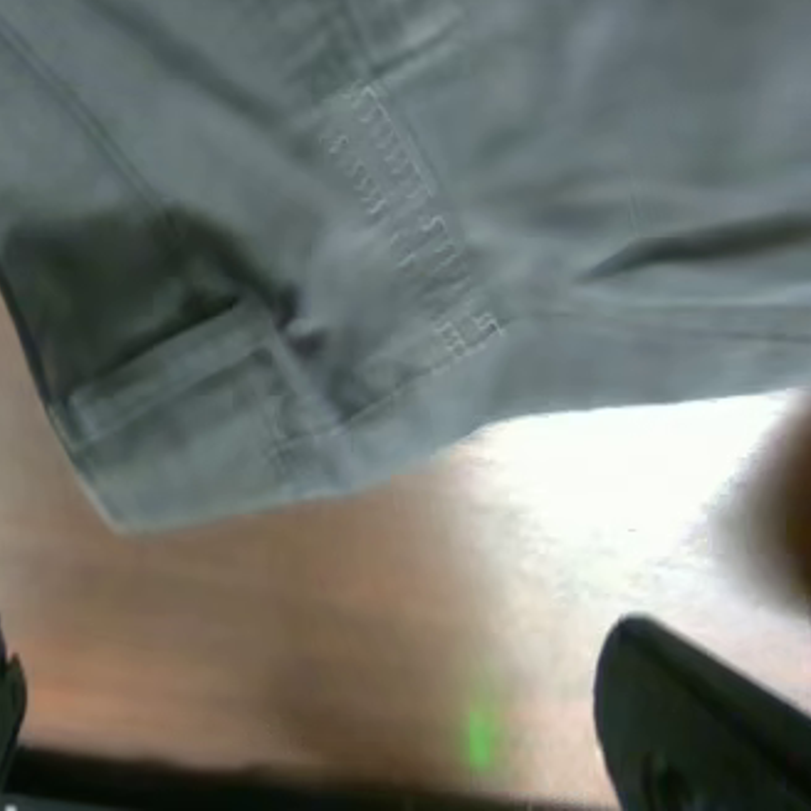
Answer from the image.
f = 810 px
how far should the hand go to the side and up or down to be in front of the grey fabric seen at (401,181)
No need to be exact. Reply in plain English.
Answer: In the plane perpendicular to the gripper's axis, the tool must move to align with the grey fabric seen at (401,181) by 2 cm to the right and 4 cm up.
How much more must the gripper move forward for its fingers to be level with the grey fabric seen at (401,181)? No need to be exact. Reply in plain English.
Answer: Along where the gripper points, the separation between its tips and the grey fabric seen at (401,181) is 9 cm.
